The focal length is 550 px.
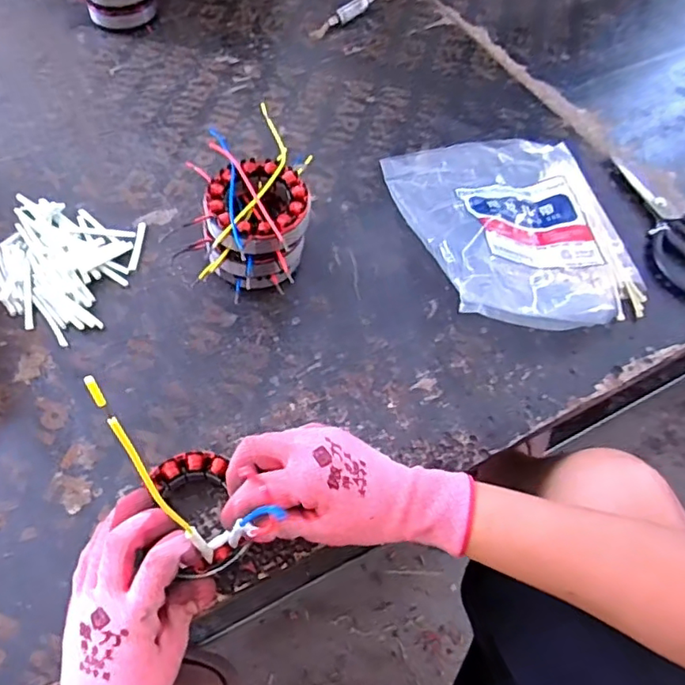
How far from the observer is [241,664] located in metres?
0.84

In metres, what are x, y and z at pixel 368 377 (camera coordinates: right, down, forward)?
(0.019, 0.031, 0.485)

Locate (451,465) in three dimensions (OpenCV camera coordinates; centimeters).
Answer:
(8.4, 9.8, 45.1)

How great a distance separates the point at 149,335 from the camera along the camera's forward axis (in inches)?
18.74

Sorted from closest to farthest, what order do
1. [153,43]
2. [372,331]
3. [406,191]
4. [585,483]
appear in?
[585,483] → [372,331] → [406,191] → [153,43]

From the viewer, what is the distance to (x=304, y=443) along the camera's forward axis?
0.36 meters

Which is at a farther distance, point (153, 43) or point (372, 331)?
point (153, 43)

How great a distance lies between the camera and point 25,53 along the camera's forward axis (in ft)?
2.18

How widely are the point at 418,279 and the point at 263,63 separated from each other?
374 millimetres

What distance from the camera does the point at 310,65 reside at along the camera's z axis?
2.304 feet

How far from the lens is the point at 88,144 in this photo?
0.60 metres

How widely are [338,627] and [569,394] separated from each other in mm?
602

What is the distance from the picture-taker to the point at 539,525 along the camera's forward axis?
351 mm

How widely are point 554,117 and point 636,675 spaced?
0.57 metres

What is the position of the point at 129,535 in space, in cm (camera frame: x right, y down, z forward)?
(-13.7, 12.4, 33.8)

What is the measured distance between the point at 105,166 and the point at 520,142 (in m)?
0.46

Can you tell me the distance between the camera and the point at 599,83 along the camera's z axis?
727 millimetres

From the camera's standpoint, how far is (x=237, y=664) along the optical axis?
83.9 cm

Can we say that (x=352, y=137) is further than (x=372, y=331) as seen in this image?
Yes

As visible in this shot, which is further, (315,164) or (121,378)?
(315,164)

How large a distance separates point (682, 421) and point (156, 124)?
1.05 metres

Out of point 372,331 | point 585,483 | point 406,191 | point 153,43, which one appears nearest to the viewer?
point 585,483

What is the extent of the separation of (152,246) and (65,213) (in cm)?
9.9
